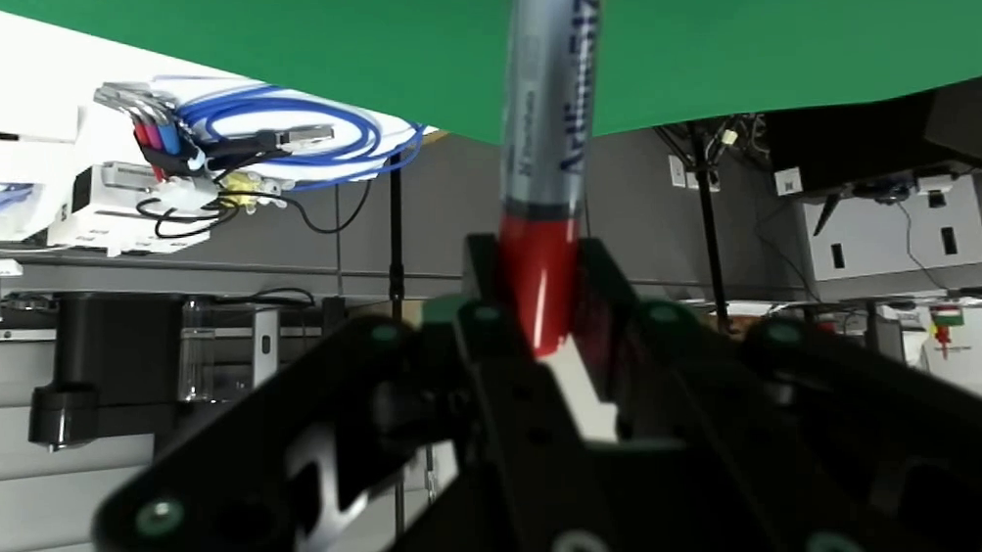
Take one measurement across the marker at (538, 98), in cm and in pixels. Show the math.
Real span ≈ 1.7 cm
Opposite edges: (506, 96), (592, 102)
Apparent span = √((592 − 506)² + (102 − 96)²) = 86 px
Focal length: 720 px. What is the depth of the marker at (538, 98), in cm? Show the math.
Distance from the camera = focal length × real span ÷ apparent span = 720 × 1.7 ÷ 86 = 14.2 cm
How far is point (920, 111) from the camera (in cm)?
193.9
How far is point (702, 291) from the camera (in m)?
2.55
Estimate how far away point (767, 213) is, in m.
2.69
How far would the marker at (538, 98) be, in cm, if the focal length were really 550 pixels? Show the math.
Distance from the camera = focal length × real span ÷ apparent span = 550 × 1.7 ÷ 86 = 10.9 cm
